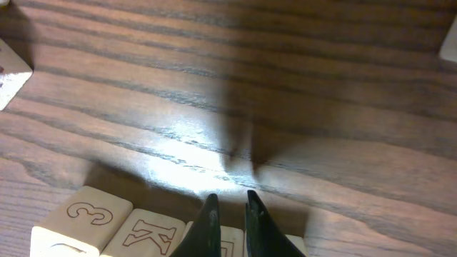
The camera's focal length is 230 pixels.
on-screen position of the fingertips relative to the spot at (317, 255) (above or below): Above.
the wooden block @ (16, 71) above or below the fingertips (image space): Above.
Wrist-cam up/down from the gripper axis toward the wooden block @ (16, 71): Up.
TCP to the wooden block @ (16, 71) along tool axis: 2.6 centimetres.
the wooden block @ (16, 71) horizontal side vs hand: Left.
